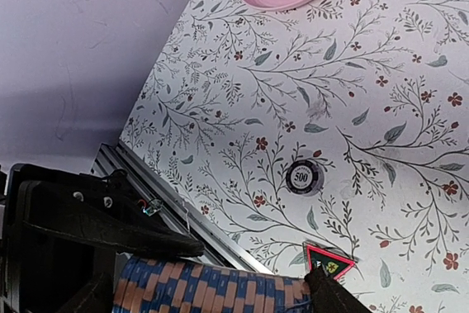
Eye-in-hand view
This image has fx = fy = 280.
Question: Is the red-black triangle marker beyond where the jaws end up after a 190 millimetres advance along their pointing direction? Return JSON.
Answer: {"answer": false}

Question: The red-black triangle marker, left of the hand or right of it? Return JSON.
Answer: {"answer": "right"}

